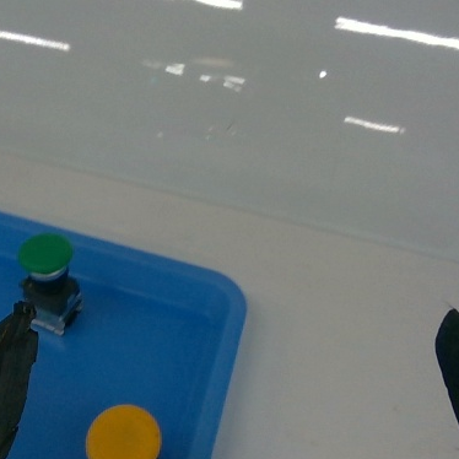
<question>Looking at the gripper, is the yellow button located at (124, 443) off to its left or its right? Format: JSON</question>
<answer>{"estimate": "left"}</answer>
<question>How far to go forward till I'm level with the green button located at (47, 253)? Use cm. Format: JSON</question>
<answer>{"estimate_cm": 21.1}</answer>
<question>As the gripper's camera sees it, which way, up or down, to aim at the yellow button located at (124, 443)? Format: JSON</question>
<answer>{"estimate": "down"}</answer>
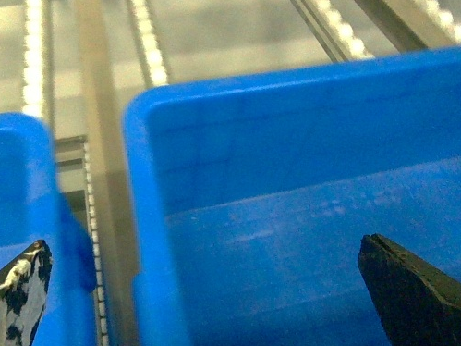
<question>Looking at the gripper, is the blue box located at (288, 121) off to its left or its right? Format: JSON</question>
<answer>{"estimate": "right"}</answer>
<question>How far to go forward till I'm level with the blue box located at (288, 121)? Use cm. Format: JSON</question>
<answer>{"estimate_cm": 18.4}</answer>
